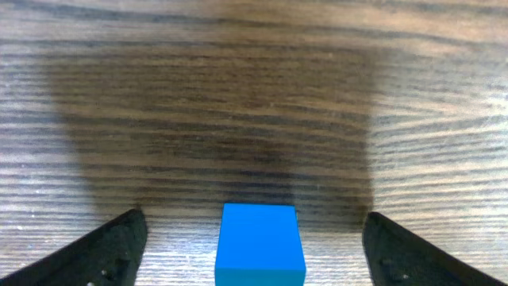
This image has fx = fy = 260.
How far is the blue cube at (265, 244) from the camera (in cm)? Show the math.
Physical size ≈ 2.5 cm
Edge pixels: (218, 244), (301, 244)
Apparent size = 301 - 218 = 83 px
Distance from the camera = focal length * physical size / apparent size = 260 * 2.5 / 83 = 7.8 cm
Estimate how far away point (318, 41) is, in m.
0.069
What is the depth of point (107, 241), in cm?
7.7
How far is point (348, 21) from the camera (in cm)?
6.7
